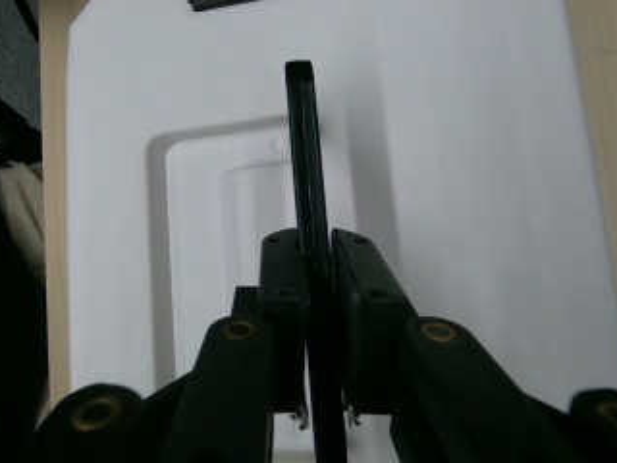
Query: Which of the two, the white lid @ 461,145 or the thin black handle @ 301,145, is further from the camera? Reply in plain English.
Result: Depth comparison of the white lid @ 461,145 and the thin black handle @ 301,145: the farther is the white lid.
Query: Which of the two, point 533,180 or point 172,294, is further from the camera? Reply in plain English.
Result: Depth comparison of point 533,180 and point 172,294: the farther is point 172,294.
Query: Which of the two, point 186,164 or point 454,263, is further from the camera? Reply in plain English.
Result: Depth comparison of point 186,164 and point 454,263: the farther is point 186,164.
Query: Which of the two, point 4,24 or point 548,205, is further from the camera? Reply in plain English.
Result: Depth comparison of point 4,24 and point 548,205: the farther is point 4,24.
Query: What's the distance to point 378,234 from the camera position in centimetres? Reply in plain English.
Result: From where the picture was taken, point 378,234 is about 12.0 centimeters away.
Query: Give the 3D distance separating point 454,263 and the thin black handle @ 301,145. [centimetres] Reply in plain English.
Result: Point 454,263 and the thin black handle @ 301,145 are 5.1 centimeters apart.
